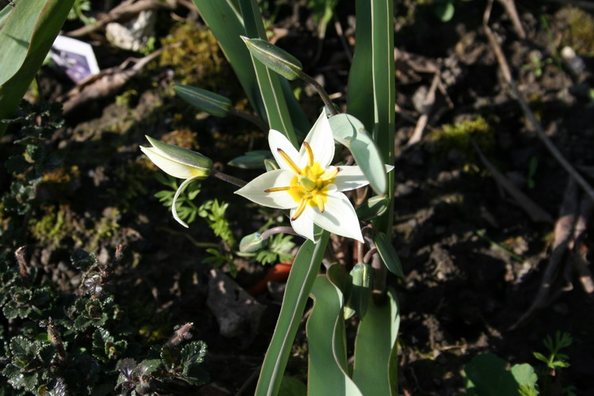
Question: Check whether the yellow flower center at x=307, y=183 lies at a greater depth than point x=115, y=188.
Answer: Nope

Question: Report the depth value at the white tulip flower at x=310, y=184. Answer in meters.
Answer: About 0.275 m

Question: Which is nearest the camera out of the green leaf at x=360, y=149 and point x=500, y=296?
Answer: The green leaf at x=360, y=149

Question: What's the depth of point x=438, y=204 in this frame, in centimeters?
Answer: About 39.3 cm

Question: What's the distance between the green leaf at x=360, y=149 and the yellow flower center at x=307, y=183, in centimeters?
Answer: About 2.9 cm

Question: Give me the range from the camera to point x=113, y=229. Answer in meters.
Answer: About 0.379 m

